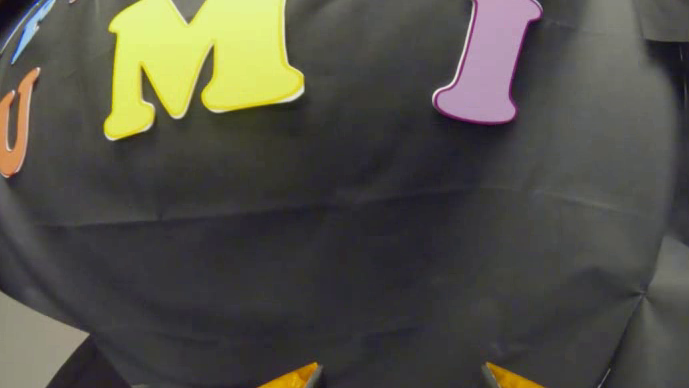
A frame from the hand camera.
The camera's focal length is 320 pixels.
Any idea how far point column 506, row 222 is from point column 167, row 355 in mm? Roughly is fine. 827 mm.
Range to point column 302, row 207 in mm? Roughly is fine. 488 mm.
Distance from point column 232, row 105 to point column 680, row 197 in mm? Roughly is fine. 718 mm.
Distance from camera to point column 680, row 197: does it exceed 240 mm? Yep.
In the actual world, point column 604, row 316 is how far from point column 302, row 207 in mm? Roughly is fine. 565 mm.
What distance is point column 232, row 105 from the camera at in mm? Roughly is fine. 430 mm.
